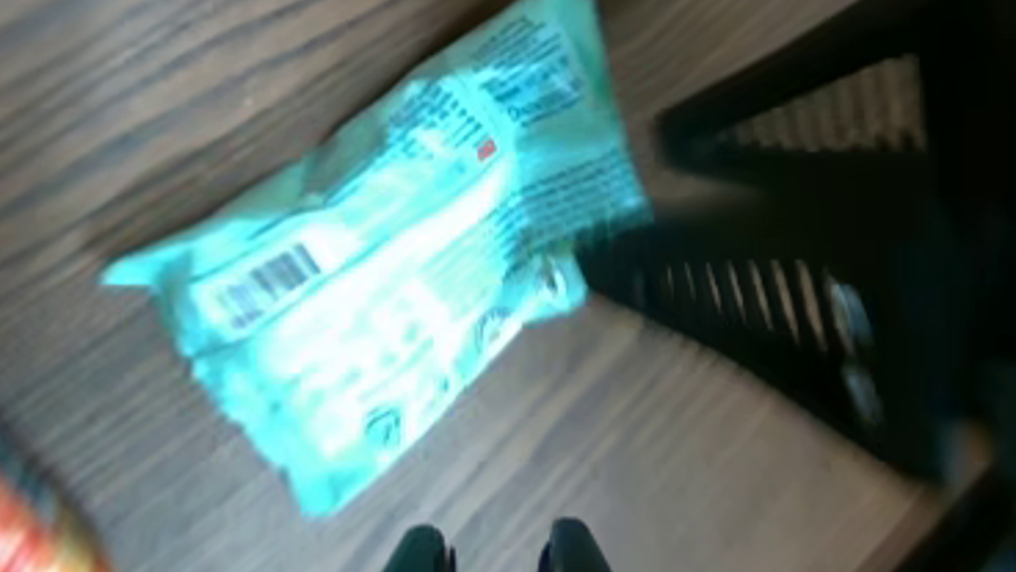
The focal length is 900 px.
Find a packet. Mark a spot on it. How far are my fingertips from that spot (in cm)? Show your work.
Where the fingertips would meet: at (474, 570), depth ~ 9.5 cm
Packet: at (346, 294), depth ~ 20.4 cm
Ahead = object depth - fingertip depth = 20.4 - 9.5 = 10.9 cm
Right of the fingertips ~ -3.0 cm
Down from the fingertips ~ -2.4 cm
Distance = sqrt(ahead**2 + right**2 + down**2) = sqrt(10.9**2 + (-3.0)**2 + (-2.4)**2) = 11.6 cm
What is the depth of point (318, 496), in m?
0.215
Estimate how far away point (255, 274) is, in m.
0.194
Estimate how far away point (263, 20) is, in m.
0.203
